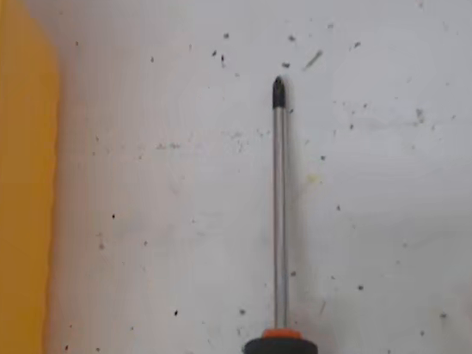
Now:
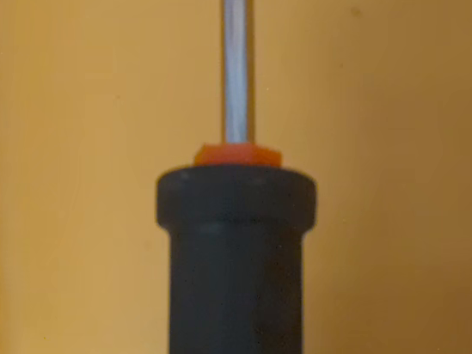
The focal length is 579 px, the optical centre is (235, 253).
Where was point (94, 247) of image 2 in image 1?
out of view
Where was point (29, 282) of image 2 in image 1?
out of view
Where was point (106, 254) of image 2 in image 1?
out of view
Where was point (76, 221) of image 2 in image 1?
out of view
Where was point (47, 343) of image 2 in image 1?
out of view
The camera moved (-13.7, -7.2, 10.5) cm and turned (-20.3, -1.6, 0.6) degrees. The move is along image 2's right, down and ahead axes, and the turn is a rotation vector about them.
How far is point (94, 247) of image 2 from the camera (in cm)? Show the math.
In image 1: out of view, so can't triangulate
Depth by eye: about 14.8 cm
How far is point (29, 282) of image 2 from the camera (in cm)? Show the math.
In image 1: out of view, so can't triangulate
Depth by eye: about 15.2 cm
